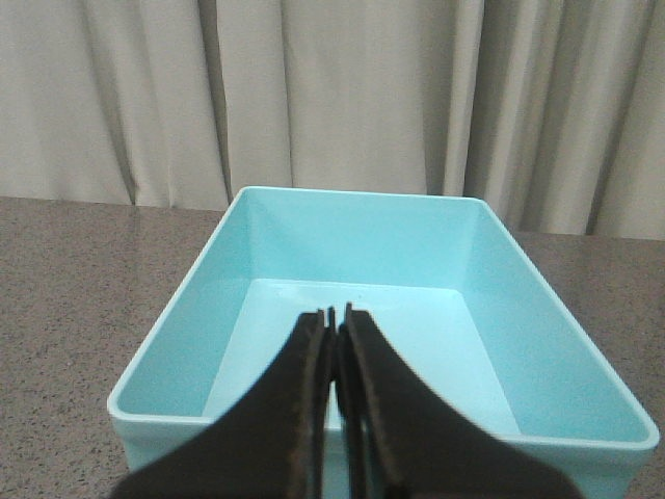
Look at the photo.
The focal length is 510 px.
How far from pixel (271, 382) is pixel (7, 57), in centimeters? 71.0 cm
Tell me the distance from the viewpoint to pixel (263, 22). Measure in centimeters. 57.8 cm
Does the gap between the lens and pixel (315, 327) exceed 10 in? No
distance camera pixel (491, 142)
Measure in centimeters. 64.0 cm
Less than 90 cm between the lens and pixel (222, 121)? Yes
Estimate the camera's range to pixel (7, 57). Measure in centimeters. 63.0 cm
